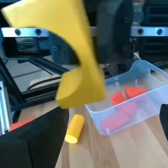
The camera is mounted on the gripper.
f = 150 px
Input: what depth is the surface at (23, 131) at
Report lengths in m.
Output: 0.068 m
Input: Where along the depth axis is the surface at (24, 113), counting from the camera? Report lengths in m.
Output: 0.469 m
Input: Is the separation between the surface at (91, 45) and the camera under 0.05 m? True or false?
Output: False
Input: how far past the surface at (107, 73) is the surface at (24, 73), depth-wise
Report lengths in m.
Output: 2.249 m
